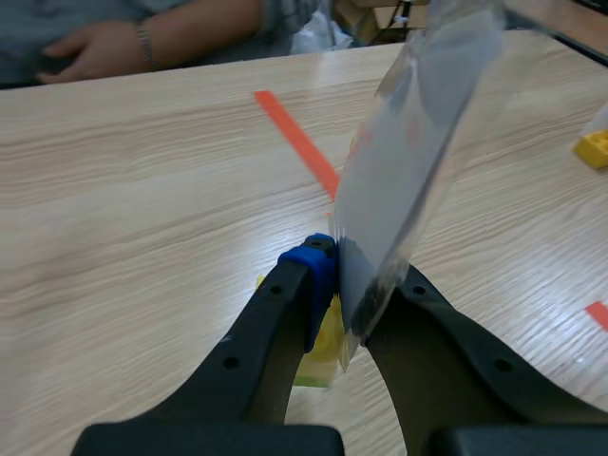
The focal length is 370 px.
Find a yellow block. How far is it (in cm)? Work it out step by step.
Location: (592, 147)
Endpoints: (590, 134), (590, 165)
Apparent size = 165 − 134 = 31 px
Physical size ≈ 3.2 cm
Depth = focal length × physical size / apparent size = 370 × 3.2 / 31 = 38.2 cm
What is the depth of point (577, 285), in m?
0.279
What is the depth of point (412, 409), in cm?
9.1
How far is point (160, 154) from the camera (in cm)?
30.4
